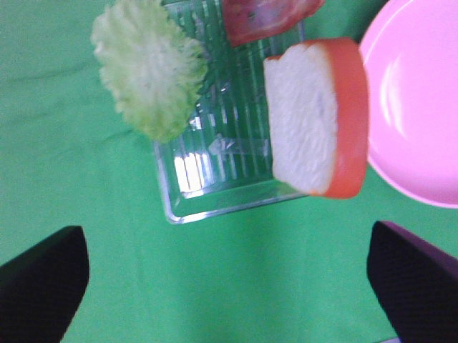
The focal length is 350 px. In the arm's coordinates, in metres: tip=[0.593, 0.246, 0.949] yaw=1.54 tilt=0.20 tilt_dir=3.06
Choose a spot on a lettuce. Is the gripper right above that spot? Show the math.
Lettuce: at (153, 71)
Spot straight below the gripper: (221, 151)
Gap right in the image ≈ -0.057 m
Gap up in the image ≈ 0.070 m
Image right, in the arm's axes = (cos(yaw), sin(yaw)) = (cos(1.54), sin(1.54)) = (0.031, 1.000)
Image up, in the arm's axes = (-sin(yaw), cos(yaw)) = (-1.000, 0.031)
Move = gap right × image right + gap up × image up = -0.057 × (0.031, 1.000) + 0.070 × (-1.000, 0.031) = (-0.072, -0.055) m
Target = tip + move = (0.593, 0.246) + (-0.072, -0.055) = (0.521, 0.191) m
Distance to move = √((-0.072)² + (-0.055)²) = 0.091 m
Lined up (within 0.02 m)? 0.091 ≥ 0.02, so no
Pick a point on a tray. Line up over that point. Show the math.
Tray: at (215, 169)
Spot straight below the gripper: (221, 151)
Gap right in the image ≈ -0.005 m
Gap up in the image ≈ -0.017 m
Image right, in the arm's axes = (cos(yaw), sin(yaw)) = (cos(1.54), sin(1.54)) = (0.031, 1.000)
Image up, in the arm's axes = (-sin(yaw), cos(yaw)) = (-1.000, 0.031)
Move = gap right × image right + gap up × image up = -0.005 × (0.031, 1.000) + (-0.017) × (-1.000, 0.031) = (0.017, -0.006) m
Target = tip + move = (0.593, 0.246) + (0.017, -0.006) = (0.610, 0.240) m
Distance to move = √(0.017² + (-0.006)²) = 0.018 m
Lined up before moving (within 0.02 m)? 0.018 < 0.02, so yes
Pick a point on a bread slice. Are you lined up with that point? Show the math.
Bread slice: at (315, 82)
Spot straight below the gripper: (221, 151)
Gap right in the image ≈ 0.052 m
Gap up in the image ≈ 0.060 m
Image right, in the arm's axes = (cos(yaw), sin(yaw)) = (cos(1.54), sin(1.54)) = (0.031, 1.000)
Image up, in the arm's axes = (-sin(yaw), cos(yaw)) = (-1.000, 0.031)
Move = gap right × image right + gap up × image up = 0.052 × (0.031, 1.000) + 0.060 × (-1.000, 0.031) = (-0.058, 0.054) m
Target = tip + move = (0.593, 0.246) + (-0.058, 0.054) = (0.535, 0.300) m
Distance to move = √((-0.058)² + 0.054²) = 0.079 m
Lined up (within 0.02 m)? 0.079 ≥ 0.02, so no
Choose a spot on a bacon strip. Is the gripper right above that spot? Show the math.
Bacon strip: at (250, 19)
Spot straight below the gripper: (221, 151)
Gap right in the image ≈ 0.024 m
Gap up in the image ≈ 0.119 m
Image right, in the arm's axes = (cos(yaw), sin(yaw)) = (cos(1.54), sin(1.54)) = (0.031, 1.000)
Image up, in the arm's axes = (-sin(yaw), cos(yaw)) = (-1.000, 0.031)
Move = gap right × image right + gap up × image up = 0.024 × (0.031, 1.000) + 0.119 × (-1.000, 0.031) = (-0.118, 0.028) m
Target = tip + move = (0.593, 0.246) + (-0.118, 0.028) = (0.475, 0.274) m
Distance to move = √((-0.118)² + 0.028²) = 0.121 m
Lined up (within 0.02 m)? 0.121 ≥ 0.02, so no
